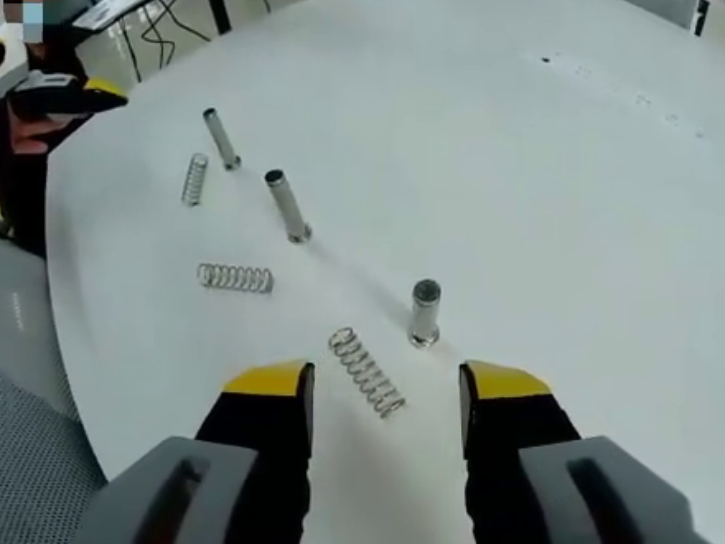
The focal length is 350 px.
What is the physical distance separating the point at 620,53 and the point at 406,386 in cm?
68.9

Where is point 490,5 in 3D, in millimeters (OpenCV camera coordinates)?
(256, -525, 513)

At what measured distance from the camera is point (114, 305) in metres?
0.23

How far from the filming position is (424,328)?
18.0cm

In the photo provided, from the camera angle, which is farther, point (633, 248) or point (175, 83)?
point (175, 83)

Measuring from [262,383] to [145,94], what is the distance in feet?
1.88

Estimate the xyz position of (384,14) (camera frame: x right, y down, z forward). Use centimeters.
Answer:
(3.7, -45.9, 50.1)

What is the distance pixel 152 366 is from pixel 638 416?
0.30 m

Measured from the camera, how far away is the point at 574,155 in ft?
0.88

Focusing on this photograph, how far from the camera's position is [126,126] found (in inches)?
15.42

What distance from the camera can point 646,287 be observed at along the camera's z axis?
18.9cm

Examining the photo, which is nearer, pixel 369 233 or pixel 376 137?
pixel 369 233

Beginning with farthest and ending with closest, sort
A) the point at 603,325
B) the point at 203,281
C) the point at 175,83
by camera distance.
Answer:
1. the point at 175,83
2. the point at 203,281
3. the point at 603,325

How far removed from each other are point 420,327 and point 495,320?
0.05m

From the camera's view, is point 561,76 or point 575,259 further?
point 561,76

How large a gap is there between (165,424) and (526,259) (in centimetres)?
25.5

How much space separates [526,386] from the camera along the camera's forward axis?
3.51 inches

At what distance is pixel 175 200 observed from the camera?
285 mm

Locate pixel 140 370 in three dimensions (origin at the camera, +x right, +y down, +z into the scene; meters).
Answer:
(-0.150, 0.071, 0.197)

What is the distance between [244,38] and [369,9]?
0.24 meters

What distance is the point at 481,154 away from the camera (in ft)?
0.91

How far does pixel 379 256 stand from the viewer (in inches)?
9.04

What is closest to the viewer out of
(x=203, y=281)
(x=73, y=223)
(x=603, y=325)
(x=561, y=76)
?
(x=603, y=325)
